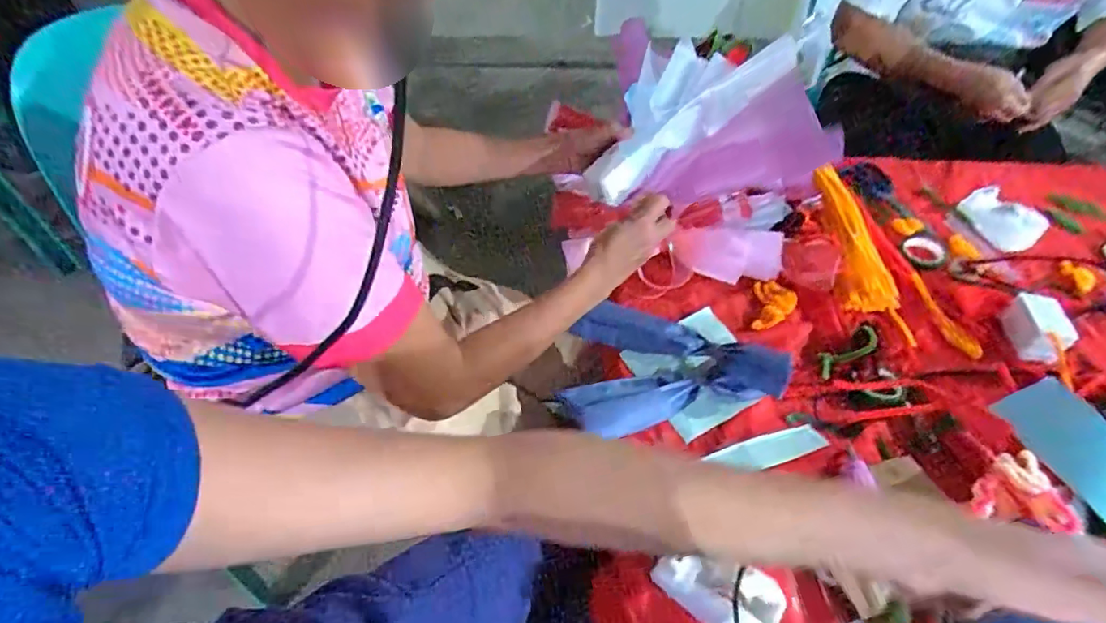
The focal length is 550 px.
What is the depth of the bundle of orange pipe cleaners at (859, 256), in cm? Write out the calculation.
Edge pixels: (838, 174), (907, 344)
True size: about 23.7 cm
Size in the image = sqrt((907 - 838)^2 + (344 - 174)^2) = 183 px
Distance from the camera = focal length * true size / size in the image = 550 * 23.7 / 183 = 71.2 cm
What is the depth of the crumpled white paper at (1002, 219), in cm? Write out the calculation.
Edge pixels: (970, 192), (1033, 246)
True size: about 11.7 cm
Size in the image = sqrt((1033 - 970)^2 + (246 - 192)^2) = 83 px
Distance from the camera = focal length * true size / size in the image = 550 * 11.7 / 83 = 77.5 cm
